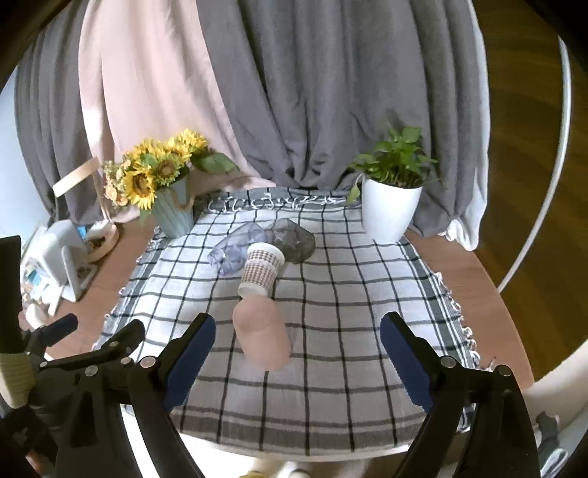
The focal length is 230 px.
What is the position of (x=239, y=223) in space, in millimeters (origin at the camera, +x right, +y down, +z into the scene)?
(-152, -79, 595)

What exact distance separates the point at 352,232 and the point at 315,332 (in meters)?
0.29

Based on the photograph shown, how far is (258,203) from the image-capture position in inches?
25.49

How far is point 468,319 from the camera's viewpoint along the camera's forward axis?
0.33 meters

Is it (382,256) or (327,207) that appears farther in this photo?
(327,207)

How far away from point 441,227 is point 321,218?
1.068ft

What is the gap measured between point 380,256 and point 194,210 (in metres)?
0.53

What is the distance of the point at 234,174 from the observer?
0.64 meters

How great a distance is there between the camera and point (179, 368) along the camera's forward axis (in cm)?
7.3

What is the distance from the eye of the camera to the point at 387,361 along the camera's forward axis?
295mm

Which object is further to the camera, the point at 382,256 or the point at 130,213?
the point at 130,213

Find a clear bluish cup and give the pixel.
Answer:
(239, 248)

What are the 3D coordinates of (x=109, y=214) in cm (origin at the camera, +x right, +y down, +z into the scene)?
(-70.2, -14.3, 62.5)

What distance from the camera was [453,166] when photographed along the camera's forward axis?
38.4 cm

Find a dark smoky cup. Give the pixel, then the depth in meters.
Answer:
(294, 239), 0.450 meters

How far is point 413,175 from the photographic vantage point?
42.5cm

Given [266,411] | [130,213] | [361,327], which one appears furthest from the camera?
[130,213]

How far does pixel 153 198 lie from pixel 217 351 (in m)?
0.33

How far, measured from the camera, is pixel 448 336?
0.31 m
